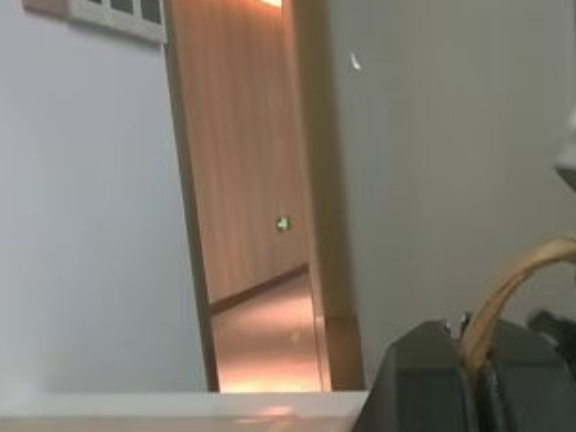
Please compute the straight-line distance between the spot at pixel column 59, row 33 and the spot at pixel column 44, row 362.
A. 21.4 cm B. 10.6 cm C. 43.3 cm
C
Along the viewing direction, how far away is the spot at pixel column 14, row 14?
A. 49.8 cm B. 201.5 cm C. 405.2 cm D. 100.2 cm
D
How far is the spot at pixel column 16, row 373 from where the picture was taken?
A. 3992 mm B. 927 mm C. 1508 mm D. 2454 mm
B
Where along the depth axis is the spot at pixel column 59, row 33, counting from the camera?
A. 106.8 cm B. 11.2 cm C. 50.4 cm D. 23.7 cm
A
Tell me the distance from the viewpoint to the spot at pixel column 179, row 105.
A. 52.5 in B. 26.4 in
A
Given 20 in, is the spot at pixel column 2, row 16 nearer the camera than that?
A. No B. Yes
A
